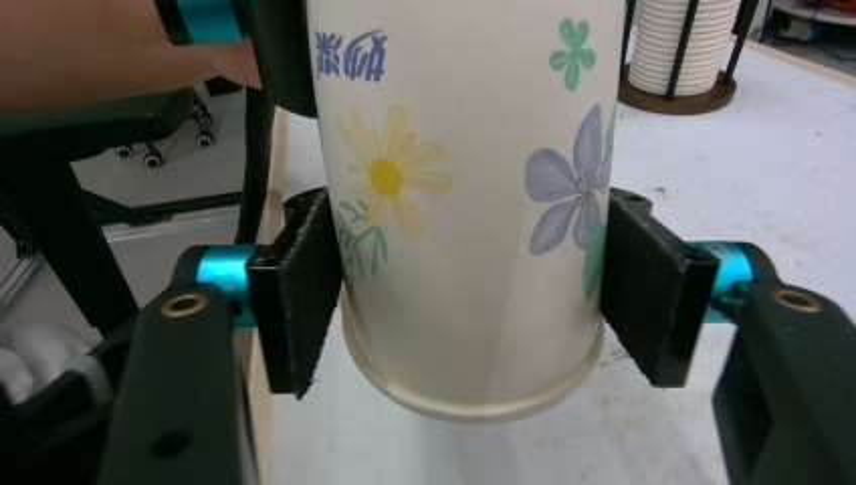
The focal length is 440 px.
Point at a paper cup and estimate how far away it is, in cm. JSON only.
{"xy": [467, 85], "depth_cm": 7.0}
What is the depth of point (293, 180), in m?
0.349
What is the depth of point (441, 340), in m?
0.088
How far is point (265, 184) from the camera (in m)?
0.346
